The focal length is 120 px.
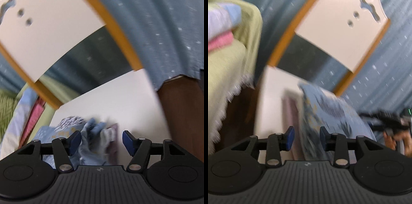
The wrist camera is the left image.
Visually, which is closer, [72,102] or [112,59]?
[72,102]

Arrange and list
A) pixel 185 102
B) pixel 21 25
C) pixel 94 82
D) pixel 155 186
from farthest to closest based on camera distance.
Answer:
pixel 94 82 → pixel 185 102 → pixel 21 25 → pixel 155 186

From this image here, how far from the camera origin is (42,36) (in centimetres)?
28.0

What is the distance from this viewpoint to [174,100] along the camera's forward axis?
64.2cm

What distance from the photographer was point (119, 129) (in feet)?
0.73

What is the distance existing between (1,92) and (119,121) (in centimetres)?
97.1

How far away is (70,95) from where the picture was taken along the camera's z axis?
0.68 metres

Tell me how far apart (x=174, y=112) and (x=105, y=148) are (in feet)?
2.01

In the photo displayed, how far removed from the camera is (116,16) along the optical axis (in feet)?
1.48

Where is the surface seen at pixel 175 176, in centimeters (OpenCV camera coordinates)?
(4.0, 3.9, 4.4)

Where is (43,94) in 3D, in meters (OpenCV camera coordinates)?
(-0.234, -0.031, 0.432)

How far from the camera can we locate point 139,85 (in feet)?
0.88

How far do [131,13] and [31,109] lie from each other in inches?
28.89

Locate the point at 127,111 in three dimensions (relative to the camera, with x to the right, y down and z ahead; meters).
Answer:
(0.052, 0.020, 0.242)

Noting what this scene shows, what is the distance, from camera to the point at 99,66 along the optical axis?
2.140ft

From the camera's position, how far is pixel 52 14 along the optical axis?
0.23m

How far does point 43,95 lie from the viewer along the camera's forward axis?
434 millimetres

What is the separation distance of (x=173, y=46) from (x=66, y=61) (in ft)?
2.18

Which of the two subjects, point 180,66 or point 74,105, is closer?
point 74,105

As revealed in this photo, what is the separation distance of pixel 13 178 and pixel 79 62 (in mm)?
686

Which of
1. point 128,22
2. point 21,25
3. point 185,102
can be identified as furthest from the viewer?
point 185,102

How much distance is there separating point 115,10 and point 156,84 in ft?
1.76
